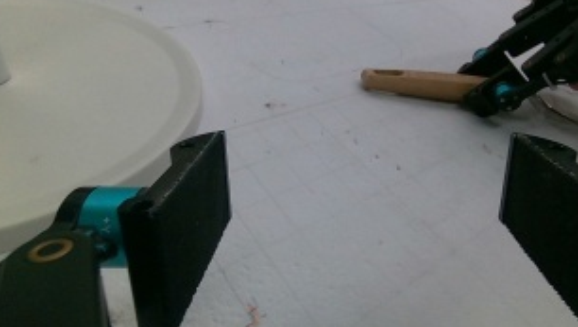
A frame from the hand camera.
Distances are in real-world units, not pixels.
[request] How long would a straight line from the spot at pixel [299, 199] to the spot at pixel [456, 120] be? A rough figure will do. Spell it out.
[reply] one hundred forty-six millimetres
[request] Find the distance between the spot at pixel [577, 248] and the camera. A rough figure will do. Spell it out.
[reply] seventy-four millimetres
[request] Report the depth value at the spot at pixel [516, 150]. A rough figure will do. Spell it out.
[reply] ninety-five millimetres
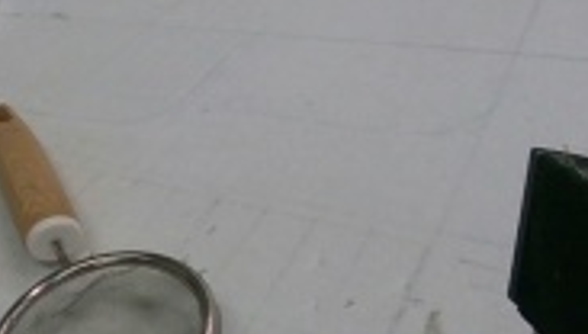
[request] How long would a straight line from the spot at pixel [374, 142] to the spot at pixel [322, 210] be? A rough figure will do. Spell it out.
[reply] forty-five millimetres
[request] Find the distance between the spot at pixel [374, 142] and the camera. A rough figure will do. Spell it out.
[reply] two hundred eighty-four millimetres
[request] Report the depth value at the spot at pixel [322, 210]. A rough figure will do. Spell it out.
[reply] two hundred fifty-three millimetres
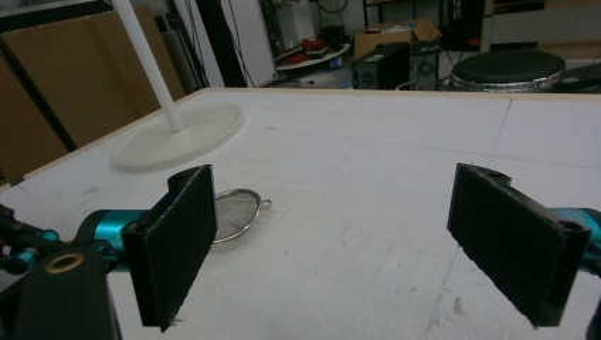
[request] How long would a straight line from the spot at pixel [545, 237] to the spot at pixel [228, 214] be? A rough figure will do. Spell it out.
[reply] two hundred fifty-eight millimetres
[request] Find the distance between the spot at pixel [36, 109] and the camera. A rough figure will do. Spell it out.
[reply] one thousand six hundred twenty-seven millimetres
[request] Report the depth value at the spot at pixel [244, 53]. A rough figure will do. Spell it out.
[reply] two thousand five hundred thirty millimetres
